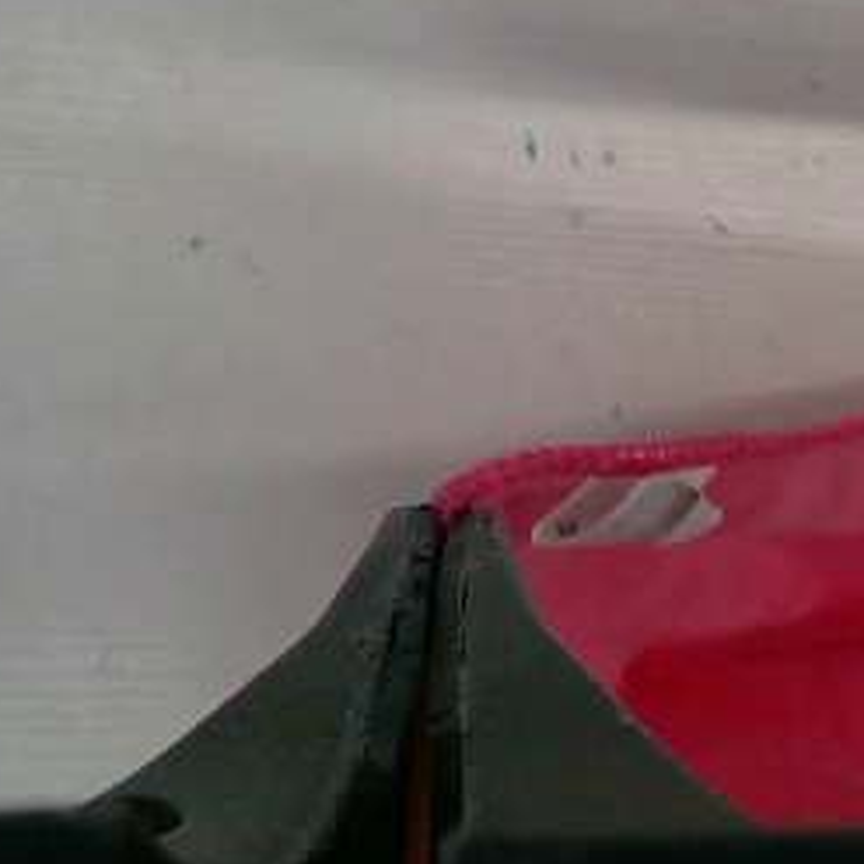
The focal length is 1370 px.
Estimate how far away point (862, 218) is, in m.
0.324
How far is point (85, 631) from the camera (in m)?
0.295
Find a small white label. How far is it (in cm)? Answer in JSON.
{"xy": [617, 508], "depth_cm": 29.7}
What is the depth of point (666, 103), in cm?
31.6
